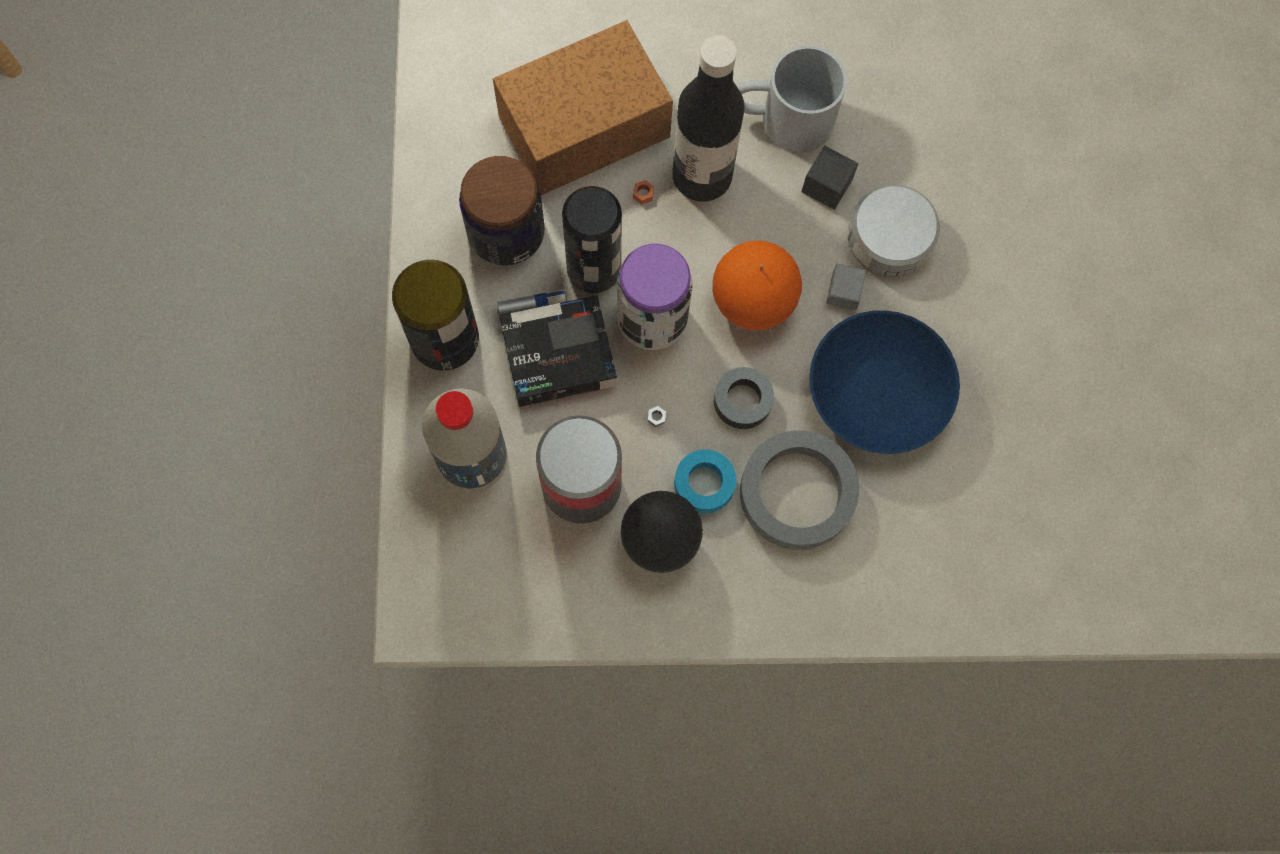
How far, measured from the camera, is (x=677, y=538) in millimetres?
1240

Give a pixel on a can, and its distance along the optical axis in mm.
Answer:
(580, 468), 1213 mm

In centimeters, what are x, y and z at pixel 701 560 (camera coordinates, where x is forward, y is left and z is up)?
(130.5, -5.7, -12.3)

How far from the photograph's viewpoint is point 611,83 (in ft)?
4.438

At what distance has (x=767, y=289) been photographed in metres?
1.299

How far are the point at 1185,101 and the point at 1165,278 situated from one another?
0.647ft

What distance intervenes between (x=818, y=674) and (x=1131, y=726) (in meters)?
0.433

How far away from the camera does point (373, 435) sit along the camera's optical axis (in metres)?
2.041

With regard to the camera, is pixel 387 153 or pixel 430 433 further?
pixel 387 153

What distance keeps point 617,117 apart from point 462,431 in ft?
1.175

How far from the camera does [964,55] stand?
4.766ft

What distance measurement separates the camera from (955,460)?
52.56 inches

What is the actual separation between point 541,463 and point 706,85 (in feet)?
1.161

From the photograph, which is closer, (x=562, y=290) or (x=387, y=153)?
(x=562, y=290)

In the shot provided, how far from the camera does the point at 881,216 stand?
53.70 inches

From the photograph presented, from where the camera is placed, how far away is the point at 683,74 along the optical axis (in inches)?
56.75

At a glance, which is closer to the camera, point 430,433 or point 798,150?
point 430,433

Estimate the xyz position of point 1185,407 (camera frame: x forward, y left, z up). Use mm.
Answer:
(1353, -520, 19)
